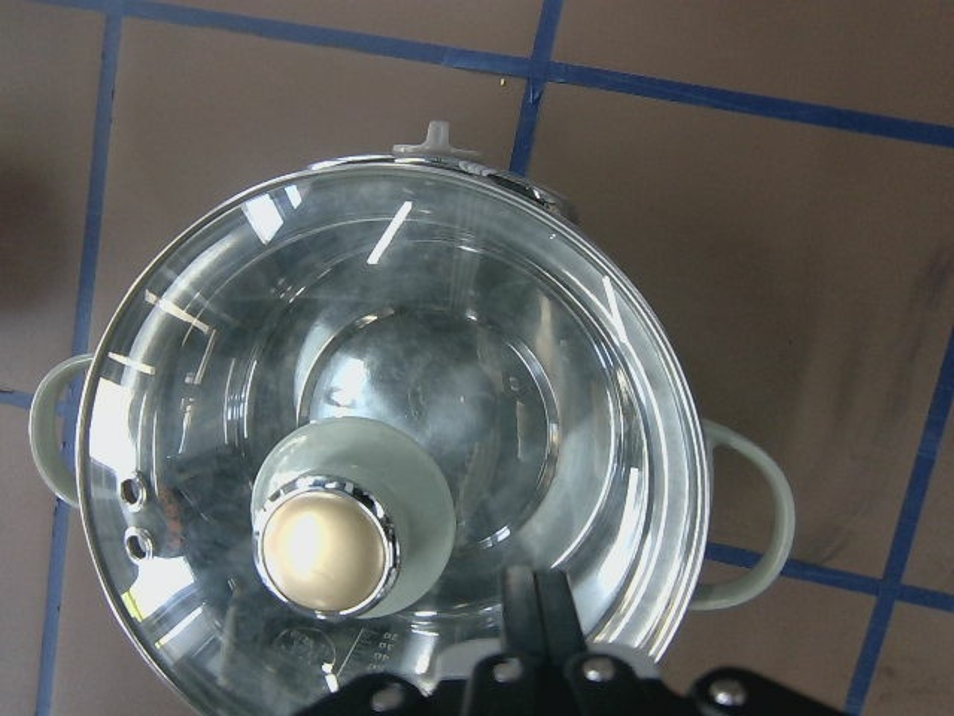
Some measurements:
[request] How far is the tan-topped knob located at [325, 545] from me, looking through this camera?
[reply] Roughly 20.1 cm from the viewpoint.
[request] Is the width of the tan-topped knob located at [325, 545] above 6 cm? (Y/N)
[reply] N.
